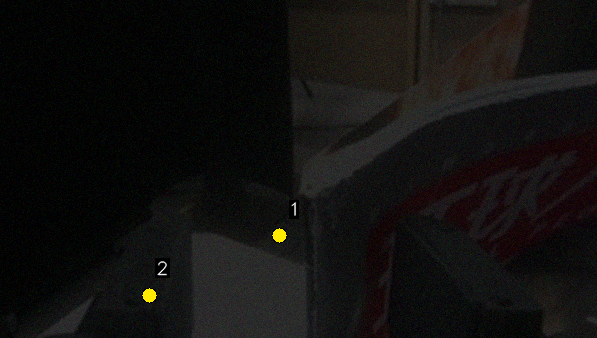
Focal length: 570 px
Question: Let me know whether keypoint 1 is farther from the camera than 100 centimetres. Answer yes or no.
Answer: yes

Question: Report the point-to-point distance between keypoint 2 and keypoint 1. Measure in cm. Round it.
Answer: 160 centimetres

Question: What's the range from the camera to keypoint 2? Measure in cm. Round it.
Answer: 7 centimetres

